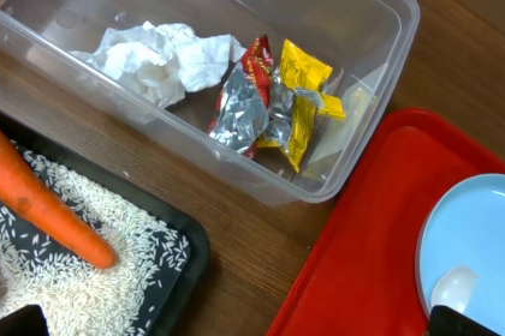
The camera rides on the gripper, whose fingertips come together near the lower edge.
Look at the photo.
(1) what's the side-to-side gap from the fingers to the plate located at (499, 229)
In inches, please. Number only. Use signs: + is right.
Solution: 9.9
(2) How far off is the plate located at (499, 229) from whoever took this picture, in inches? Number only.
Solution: 14.8
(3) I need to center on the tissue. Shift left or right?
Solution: left
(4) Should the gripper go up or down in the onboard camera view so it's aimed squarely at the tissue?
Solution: up
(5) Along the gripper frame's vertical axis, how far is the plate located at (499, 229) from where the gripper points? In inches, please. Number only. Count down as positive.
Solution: 5.1
